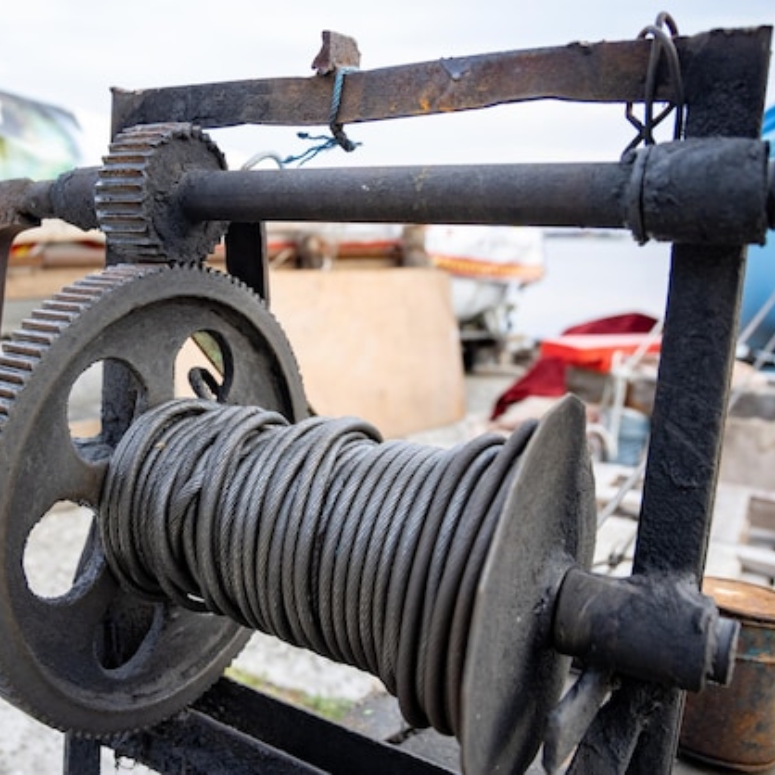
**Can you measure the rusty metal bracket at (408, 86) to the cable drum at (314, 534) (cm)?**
About 35.7 centimetres.

